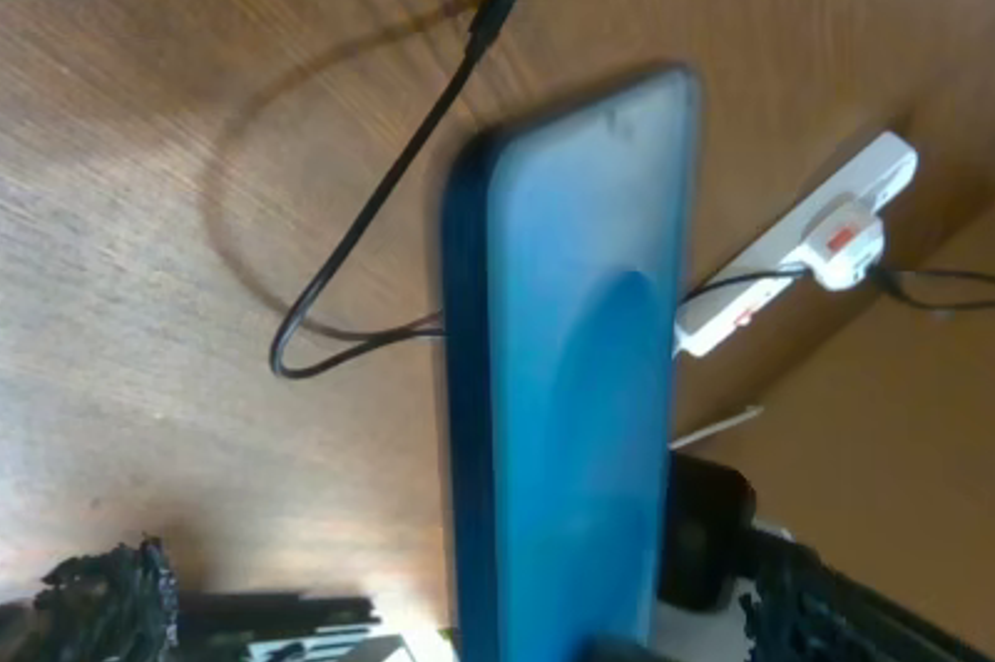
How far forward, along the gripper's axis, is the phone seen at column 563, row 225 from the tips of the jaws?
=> 1.1 in more.
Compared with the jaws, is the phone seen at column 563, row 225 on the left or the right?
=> Right, no doubt.
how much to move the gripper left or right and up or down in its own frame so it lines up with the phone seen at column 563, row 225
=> Move the gripper 0.5 in to the right and 1.5 in up.
